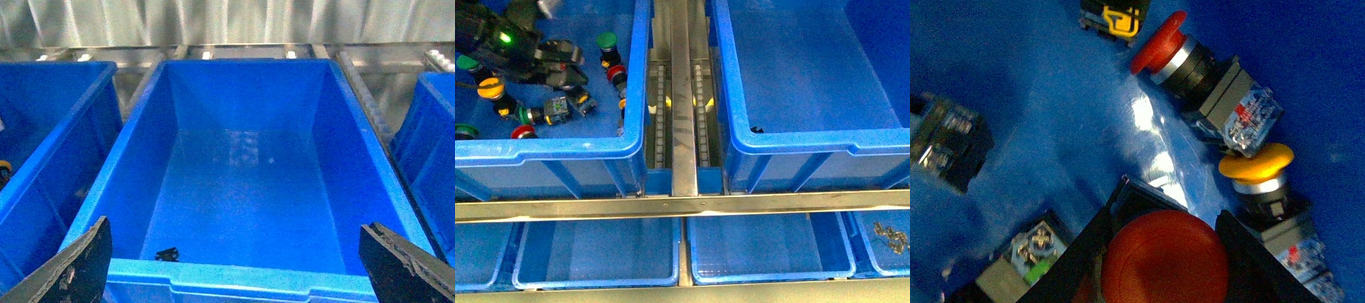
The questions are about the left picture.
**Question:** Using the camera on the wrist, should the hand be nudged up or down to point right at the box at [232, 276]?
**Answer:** Shift down.

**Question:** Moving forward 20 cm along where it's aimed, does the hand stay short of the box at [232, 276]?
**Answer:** no

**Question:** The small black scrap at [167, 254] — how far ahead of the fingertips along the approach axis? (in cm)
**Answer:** That'd be 26.6 cm.

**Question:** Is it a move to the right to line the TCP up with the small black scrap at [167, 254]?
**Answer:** no

